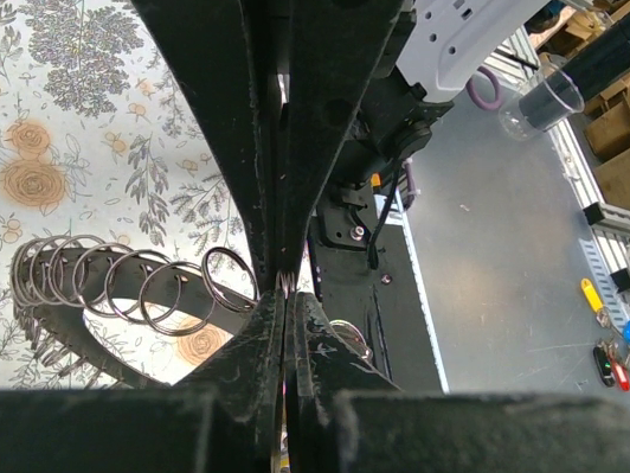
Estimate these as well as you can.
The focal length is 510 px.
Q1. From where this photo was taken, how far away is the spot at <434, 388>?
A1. 18.7 inches

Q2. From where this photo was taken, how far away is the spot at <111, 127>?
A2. 16.9 inches

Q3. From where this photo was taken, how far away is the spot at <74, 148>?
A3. 15.8 inches

